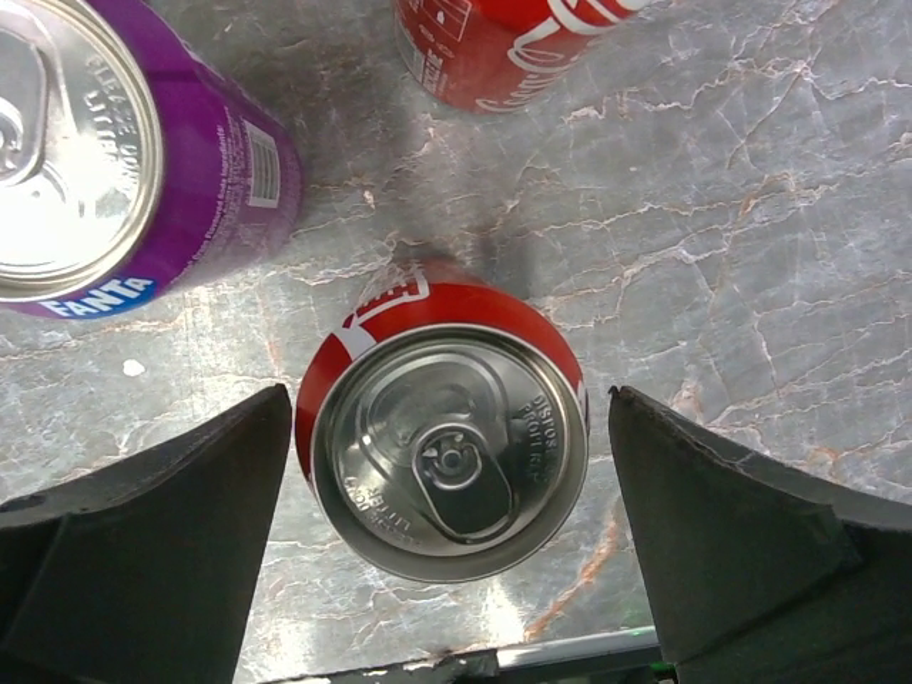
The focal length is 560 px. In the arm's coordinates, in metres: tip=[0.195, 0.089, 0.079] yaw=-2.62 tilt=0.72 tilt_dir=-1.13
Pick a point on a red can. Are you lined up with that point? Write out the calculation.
Red can: at (442, 431)
Going straight down, the gripper lands at: (449, 406)
Offset right in the picture ~ -0.004 m
Offset up in the picture ~ 0.007 m, after correcting for the viewing angle (in raw pixels, the point is below the landing spot)
Picture right, in the arm's axes = (cos(yaw), sin(yaw)) = (cos(-2.62), sin(-2.62)) = (-0.867, -0.498)
Picture up, in the arm's axes = (-sin(yaw), cos(yaw)) = (0.498, -0.867)
Move = offset right * picture right + offset up * picture up = -0.004 * (-0.867, -0.498) + 0.007 * (0.498, -0.867) = (0.007, -0.004) m
New position = tip + move = (0.195, 0.089) + (0.007, -0.004) = (0.202, 0.085) m
Distance to move = sqrt(0.007**2 + (-0.004)**2) = 0.008 m
Lined up (within 0.02 m)? 0.008 < 0.02, so yes
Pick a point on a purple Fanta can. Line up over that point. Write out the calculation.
Purple Fanta can: at (150, 181)
Going straight down, the gripper lands at: (449, 406)
Offset right in the picture ~ -0.053 m
Offset up in the picture ~ 0.054 m
Picture right, in the arm's axes = (cos(yaw), sin(yaw)) = (cos(-2.62), sin(-2.62)) = (-0.867, -0.498)
Picture up, in the arm's axes = (-sin(yaw), cos(yaw)) = (0.498, -0.867)
Move = offset right * picture right + offset up * picture up = -0.053 * (-0.867, -0.498) + 0.054 * (0.498, -0.867) = (0.073, -0.020) m
New position = tip + move = (0.195, 0.089) + (0.073, -0.020) = (0.268, 0.069) m
Distance to move = sqrt(0.073**2 + (-0.020)**2) = 0.076 m
Lined up to begin with (within 0.02 m)? 0.076 >= 0.02, so no
